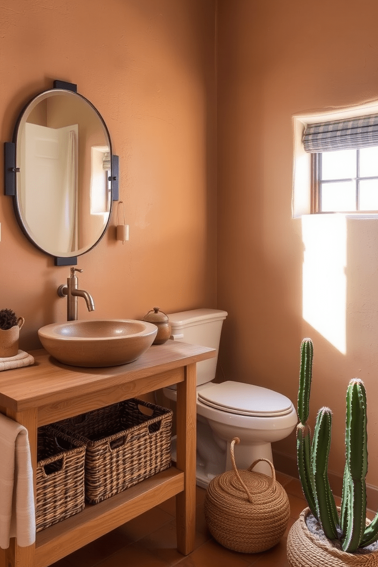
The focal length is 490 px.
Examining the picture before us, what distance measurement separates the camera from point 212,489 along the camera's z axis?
6.87 feet

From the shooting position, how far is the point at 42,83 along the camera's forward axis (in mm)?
1978

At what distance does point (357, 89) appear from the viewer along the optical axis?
2281 mm

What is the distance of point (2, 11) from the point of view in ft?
5.98

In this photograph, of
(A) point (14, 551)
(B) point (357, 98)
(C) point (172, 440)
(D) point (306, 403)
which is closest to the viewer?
(A) point (14, 551)

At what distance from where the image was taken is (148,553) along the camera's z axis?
79.0 inches

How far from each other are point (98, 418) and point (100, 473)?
0.43m

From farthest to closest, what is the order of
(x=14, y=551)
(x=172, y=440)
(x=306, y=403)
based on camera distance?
(x=172, y=440), (x=306, y=403), (x=14, y=551)

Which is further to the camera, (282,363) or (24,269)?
(282,363)

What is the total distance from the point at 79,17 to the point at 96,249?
1.02m

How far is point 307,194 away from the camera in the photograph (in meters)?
2.63

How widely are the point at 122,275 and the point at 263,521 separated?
4.06 feet

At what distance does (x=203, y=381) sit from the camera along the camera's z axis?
104 inches

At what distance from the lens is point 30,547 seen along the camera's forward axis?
1.48 meters

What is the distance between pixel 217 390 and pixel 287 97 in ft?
5.14

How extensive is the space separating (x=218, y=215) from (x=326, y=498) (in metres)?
1.73

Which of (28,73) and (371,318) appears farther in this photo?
(371,318)

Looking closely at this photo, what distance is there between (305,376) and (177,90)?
1.67 meters

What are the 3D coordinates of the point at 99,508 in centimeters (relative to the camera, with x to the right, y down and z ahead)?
(-32, 80, 175)

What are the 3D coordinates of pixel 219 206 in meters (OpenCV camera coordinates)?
(0.19, -0.47, 2.94)

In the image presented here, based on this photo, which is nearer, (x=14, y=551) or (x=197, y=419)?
(x=14, y=551)

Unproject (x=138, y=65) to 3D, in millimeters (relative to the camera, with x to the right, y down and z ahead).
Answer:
(-251, -1081, 2379)

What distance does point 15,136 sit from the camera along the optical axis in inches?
74.1
